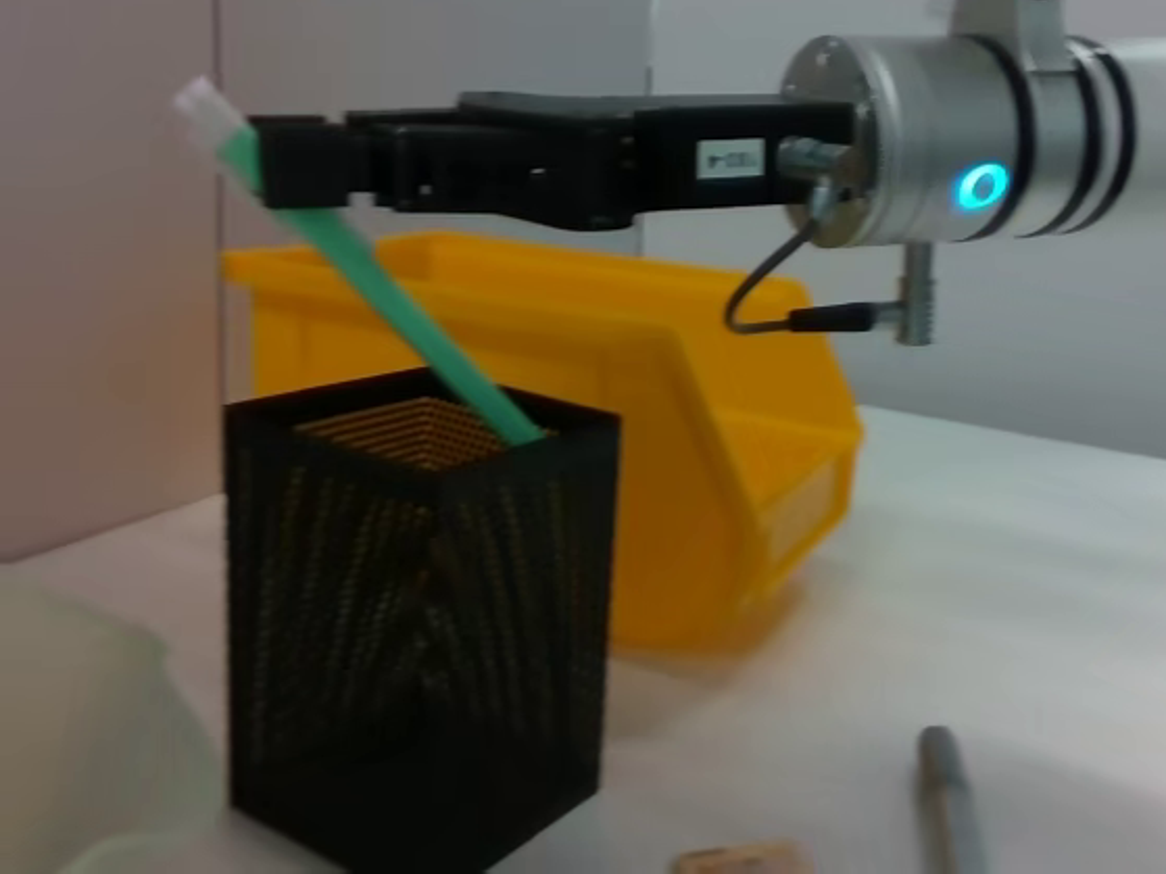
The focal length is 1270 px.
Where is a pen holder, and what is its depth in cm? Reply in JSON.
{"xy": [420, 566], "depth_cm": 28.5}
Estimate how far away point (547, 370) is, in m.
0.434
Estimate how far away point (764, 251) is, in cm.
90.9
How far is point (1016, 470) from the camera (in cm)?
71.8
